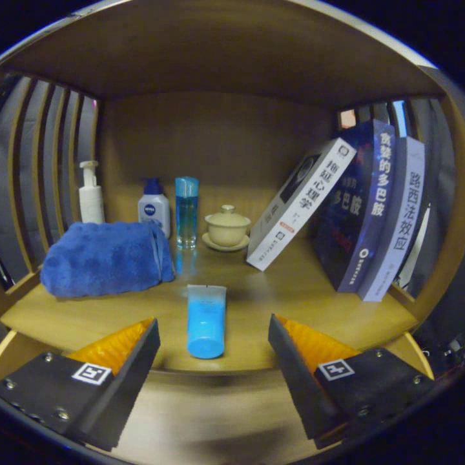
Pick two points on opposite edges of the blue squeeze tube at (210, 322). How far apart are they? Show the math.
Real size ≈ 3.2 cm
Opposite edges: (187, 322), (225, 322)
Size in pixels = 225 - 187 = 38 px
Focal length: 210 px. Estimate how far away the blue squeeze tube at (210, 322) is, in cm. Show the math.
Distance = focal length × real size / size in pixels = 210 × 3.2 / 38 = 17.7 cm
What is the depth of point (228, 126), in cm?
37.3
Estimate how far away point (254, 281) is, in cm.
29.1
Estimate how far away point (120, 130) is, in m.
0.356
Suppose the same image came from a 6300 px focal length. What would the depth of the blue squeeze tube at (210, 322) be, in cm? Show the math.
Distance = focal length × real size / size in pixels = 6300 × 3.2 / 38 = 530.5 cm
